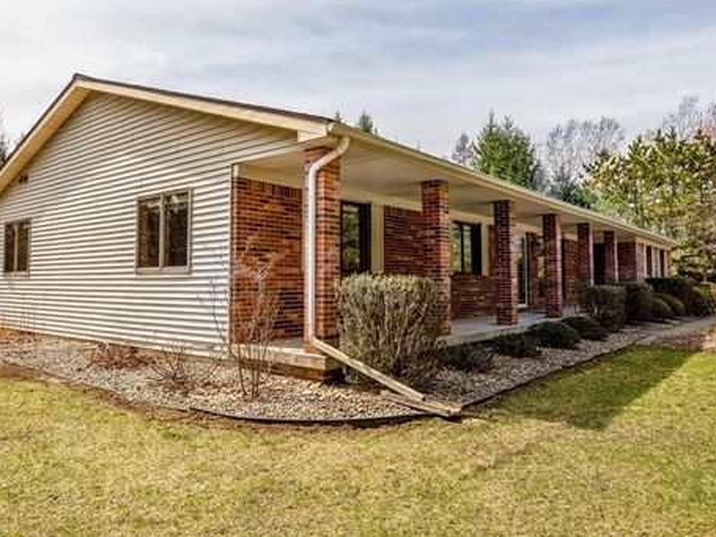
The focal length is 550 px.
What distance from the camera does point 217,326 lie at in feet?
26.0

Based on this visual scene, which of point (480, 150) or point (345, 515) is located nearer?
point (345, 515)

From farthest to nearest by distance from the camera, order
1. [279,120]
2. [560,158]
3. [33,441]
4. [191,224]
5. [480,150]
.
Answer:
[560,158], [480,150], [191,224], [279,120], [33,441]

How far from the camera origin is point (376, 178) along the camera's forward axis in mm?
9422

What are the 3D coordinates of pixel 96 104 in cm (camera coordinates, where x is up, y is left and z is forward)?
(323, 516, 1041)

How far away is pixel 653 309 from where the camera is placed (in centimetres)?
1622

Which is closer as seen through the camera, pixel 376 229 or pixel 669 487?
pixel 669 487

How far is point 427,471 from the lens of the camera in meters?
4.37

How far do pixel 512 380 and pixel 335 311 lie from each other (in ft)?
8.67

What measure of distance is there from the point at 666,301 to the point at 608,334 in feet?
19.6

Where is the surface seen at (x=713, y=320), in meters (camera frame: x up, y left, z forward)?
(-1.51, -10.51, 17.31)

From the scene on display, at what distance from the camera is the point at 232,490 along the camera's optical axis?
3911 mm

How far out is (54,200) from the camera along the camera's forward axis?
11.6 m

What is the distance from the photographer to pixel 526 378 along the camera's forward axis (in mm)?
7888

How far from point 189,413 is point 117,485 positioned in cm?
193

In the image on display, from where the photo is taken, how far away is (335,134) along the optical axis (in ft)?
21.6

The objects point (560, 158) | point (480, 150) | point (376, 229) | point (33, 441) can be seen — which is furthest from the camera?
point (560, 158)

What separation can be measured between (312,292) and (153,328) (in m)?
3.66

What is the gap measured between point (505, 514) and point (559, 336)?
25.6ft

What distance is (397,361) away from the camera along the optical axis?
6.53 metres

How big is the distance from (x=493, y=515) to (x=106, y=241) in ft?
28.9

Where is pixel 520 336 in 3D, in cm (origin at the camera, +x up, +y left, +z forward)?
(-121, -291, 1029)

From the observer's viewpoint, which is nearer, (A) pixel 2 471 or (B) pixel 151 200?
(A) pixel 2 471
